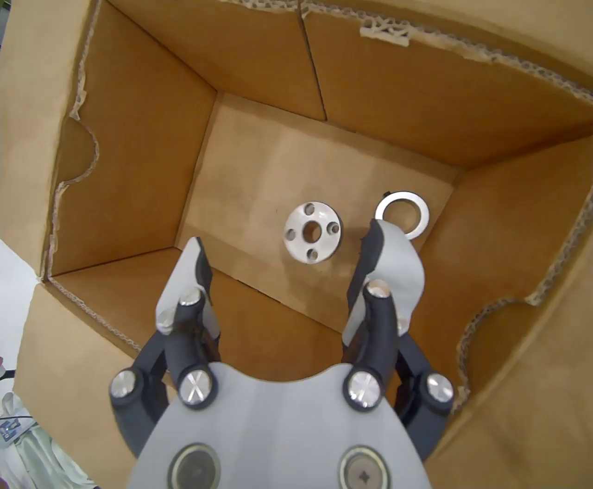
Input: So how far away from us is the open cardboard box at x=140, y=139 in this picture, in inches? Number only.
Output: 8.0
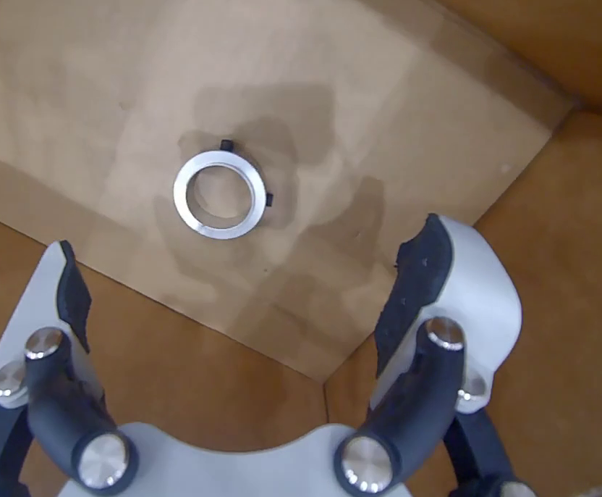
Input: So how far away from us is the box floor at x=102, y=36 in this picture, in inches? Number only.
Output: 5.9
